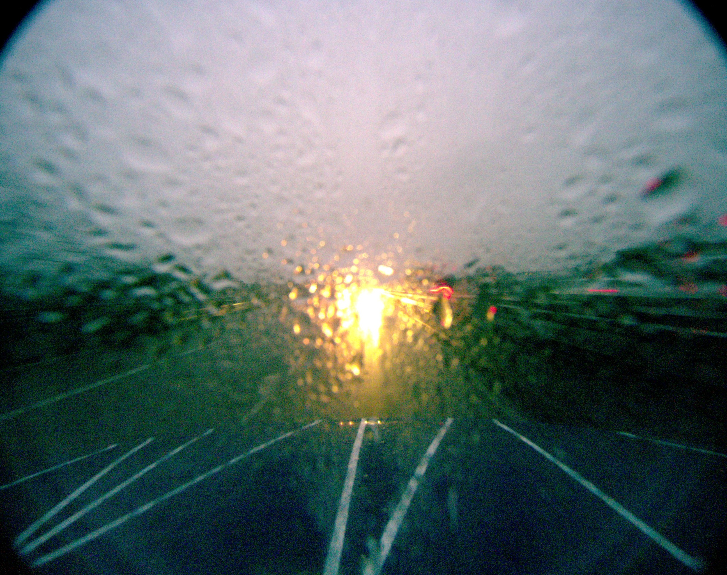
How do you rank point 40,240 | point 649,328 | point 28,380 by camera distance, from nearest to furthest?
point 649,328, point 28,380, point 40,240

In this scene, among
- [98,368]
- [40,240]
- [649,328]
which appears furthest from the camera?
[40,240]

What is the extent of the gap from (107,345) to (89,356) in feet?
5.49

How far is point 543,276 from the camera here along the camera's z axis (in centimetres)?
7442

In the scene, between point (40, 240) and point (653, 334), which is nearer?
point (653, 334)

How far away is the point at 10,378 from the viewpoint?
5534mm

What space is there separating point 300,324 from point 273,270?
2150 inches

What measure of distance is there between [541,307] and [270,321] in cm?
1241

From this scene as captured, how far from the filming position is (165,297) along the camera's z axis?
19.9 m

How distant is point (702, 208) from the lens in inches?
1060

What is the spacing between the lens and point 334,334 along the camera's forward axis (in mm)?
9290

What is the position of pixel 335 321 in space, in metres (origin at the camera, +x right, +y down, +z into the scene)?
(-1.54, 1.59, 13.27)

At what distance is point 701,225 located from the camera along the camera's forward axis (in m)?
27.6

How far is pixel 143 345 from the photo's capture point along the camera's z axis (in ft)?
28.0

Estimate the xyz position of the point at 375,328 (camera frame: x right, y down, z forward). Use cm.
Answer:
(42, 150, 1017)

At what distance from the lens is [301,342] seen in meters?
8.17

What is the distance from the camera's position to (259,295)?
126ft

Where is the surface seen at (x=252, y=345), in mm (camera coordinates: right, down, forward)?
(-3526, 1723, 7964)

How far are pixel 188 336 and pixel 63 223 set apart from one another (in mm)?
11520

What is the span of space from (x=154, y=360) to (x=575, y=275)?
181 ft

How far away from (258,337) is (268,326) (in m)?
2.85

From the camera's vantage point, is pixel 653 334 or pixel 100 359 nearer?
pixel 653 334

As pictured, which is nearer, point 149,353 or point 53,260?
point 149,353
